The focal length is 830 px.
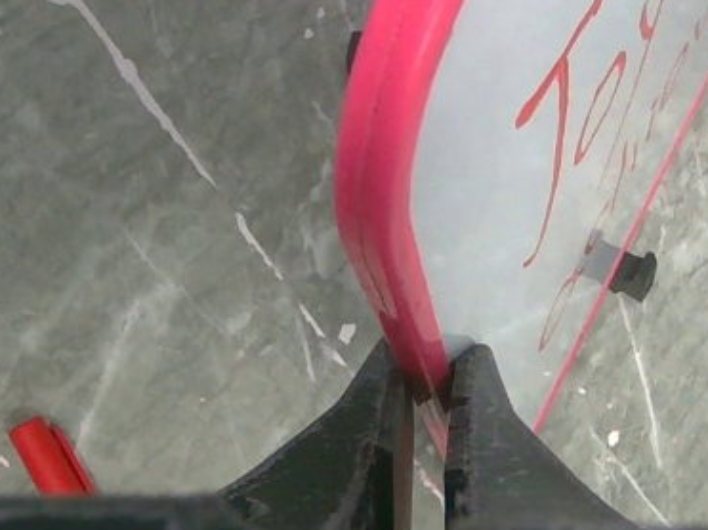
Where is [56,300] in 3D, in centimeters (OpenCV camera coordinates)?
(-9.9, 1.2, 29.4)

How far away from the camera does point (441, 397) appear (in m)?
0.110

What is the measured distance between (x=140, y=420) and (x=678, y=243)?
0.268 meters

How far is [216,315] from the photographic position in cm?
31.4

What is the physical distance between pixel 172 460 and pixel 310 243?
0.094 meters

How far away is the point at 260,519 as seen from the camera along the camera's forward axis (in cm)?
7.4

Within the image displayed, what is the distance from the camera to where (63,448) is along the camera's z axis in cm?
28.8

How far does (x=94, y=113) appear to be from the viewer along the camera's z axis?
30.4 cm

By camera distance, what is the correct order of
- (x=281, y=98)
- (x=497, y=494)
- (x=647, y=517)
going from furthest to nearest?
(x=647, y=517)
(x=281, y=98)
(x=497, y=494)

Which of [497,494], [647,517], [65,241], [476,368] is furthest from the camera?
[647,517]

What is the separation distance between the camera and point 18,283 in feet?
0.954

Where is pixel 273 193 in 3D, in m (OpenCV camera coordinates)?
(-0.030, -0.028, 0.326)

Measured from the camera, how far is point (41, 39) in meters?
0.300

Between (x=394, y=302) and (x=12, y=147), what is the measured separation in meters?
0.226

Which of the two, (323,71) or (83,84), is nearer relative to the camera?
(83,84)

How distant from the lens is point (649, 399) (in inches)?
15.20

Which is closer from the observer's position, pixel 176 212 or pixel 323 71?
pixel 176 212

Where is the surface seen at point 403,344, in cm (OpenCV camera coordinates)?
(0.7, 1.1, 11.7)

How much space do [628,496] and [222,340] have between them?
8.08 inches

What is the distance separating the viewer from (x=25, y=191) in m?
0.294

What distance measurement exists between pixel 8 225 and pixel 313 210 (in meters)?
0.106

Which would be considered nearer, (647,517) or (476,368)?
(476,368)

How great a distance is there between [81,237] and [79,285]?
0.054 ft
